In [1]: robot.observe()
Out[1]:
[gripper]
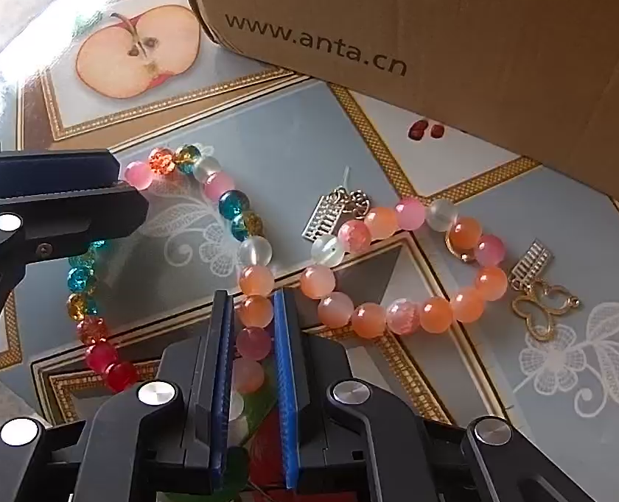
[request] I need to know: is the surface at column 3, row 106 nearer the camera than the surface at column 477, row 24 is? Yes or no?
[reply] No
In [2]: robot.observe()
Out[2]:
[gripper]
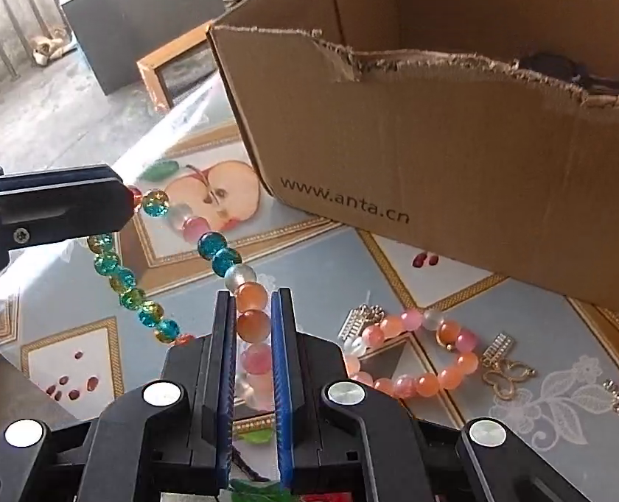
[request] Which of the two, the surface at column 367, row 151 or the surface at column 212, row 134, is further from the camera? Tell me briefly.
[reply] the surface at column 212, row 134
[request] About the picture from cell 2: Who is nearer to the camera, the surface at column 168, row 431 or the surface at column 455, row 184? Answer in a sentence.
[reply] The surface at column 168, row 431 is nearer.
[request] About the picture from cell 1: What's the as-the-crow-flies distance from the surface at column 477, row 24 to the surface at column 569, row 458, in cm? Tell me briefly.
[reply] Around 11.9 cm.
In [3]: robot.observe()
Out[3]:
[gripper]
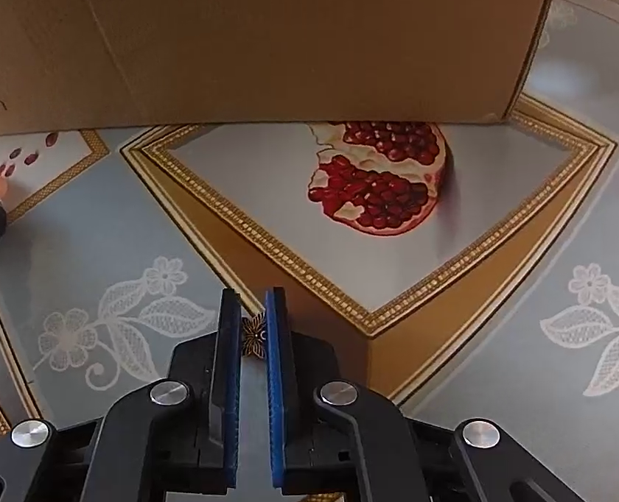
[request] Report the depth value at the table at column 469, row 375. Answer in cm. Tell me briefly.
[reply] 12.2 cm from the camera.
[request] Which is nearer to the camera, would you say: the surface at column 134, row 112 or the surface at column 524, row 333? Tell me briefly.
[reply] The surface at column 524, row 333, it seems.
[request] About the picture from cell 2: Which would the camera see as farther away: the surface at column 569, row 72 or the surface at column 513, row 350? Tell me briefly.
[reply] Farther: the surface at column 569, row 72
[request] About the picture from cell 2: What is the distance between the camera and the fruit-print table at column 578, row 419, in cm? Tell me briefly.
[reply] 14.0 cm or so.
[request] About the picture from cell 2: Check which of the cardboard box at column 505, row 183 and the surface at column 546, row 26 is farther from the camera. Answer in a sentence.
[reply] It's the surface at column 546, row 26.
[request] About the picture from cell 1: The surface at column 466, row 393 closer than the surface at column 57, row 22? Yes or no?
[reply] Yes
